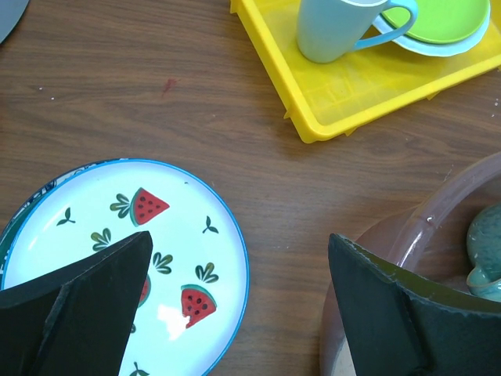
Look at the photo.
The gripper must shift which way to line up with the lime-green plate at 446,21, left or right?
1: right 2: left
1
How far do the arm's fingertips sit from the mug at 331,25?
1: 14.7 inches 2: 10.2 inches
2
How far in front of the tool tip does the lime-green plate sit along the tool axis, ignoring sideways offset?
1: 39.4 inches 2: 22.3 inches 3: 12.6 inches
3
